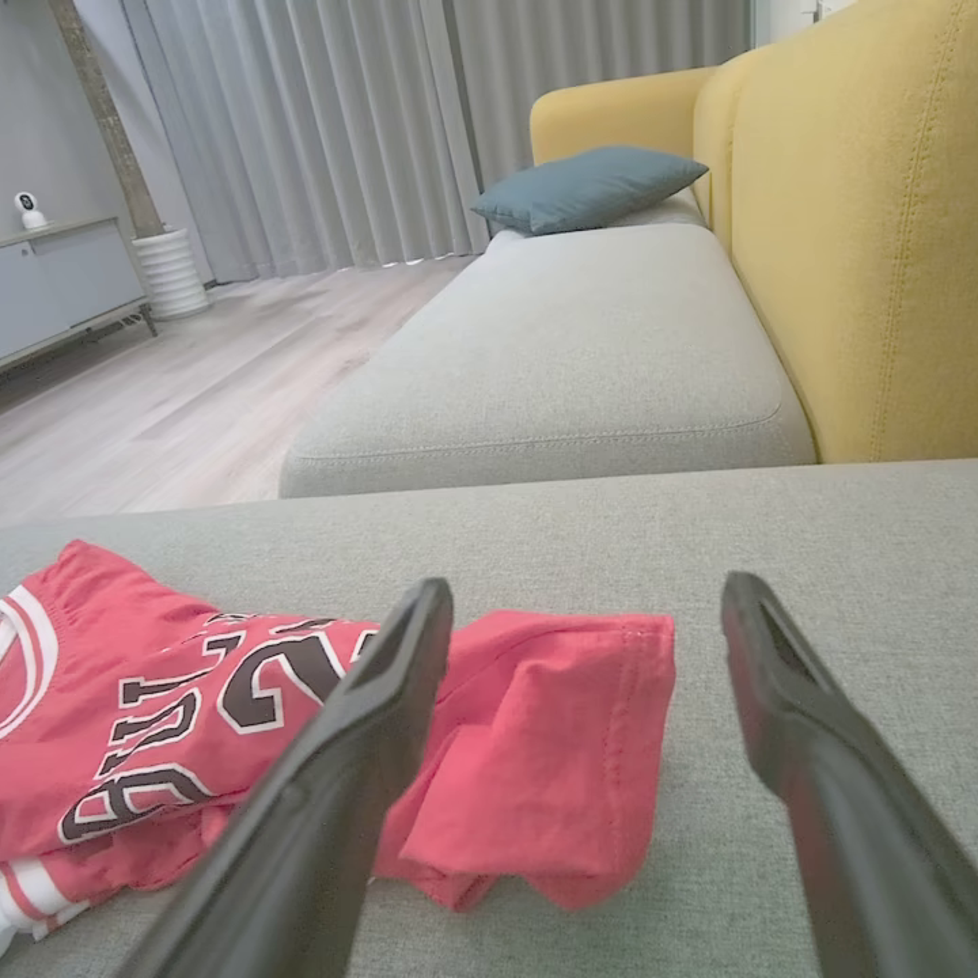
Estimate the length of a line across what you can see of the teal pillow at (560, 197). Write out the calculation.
Actual span ≈ 51.6 cm
Edge pixels: (490, 219), (690, 159)
Apparent span = √((690 − 490)² + (219 − 159)²) = 209 px
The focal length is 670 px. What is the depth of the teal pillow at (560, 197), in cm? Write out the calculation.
Distance from the camera = focal length × actual span / apparent span = 670 × 51.6 / 209 = 165.4 cm
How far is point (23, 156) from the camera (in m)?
2.58
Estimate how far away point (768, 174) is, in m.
0.93
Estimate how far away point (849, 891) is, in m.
0.06
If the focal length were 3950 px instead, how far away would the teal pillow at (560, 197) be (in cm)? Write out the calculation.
Distance from the camera = focal length × actual span / apparent span = 3950 × 51.6 / 209 = 975.2 cm
